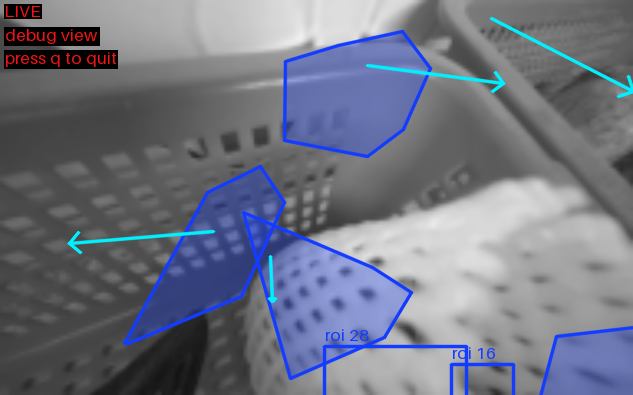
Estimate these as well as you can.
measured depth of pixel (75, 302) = 99mm
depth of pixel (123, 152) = 63mm
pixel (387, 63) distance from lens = 80mm
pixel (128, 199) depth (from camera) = 74mm
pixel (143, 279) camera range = 109mm
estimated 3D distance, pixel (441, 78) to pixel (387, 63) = 22mm
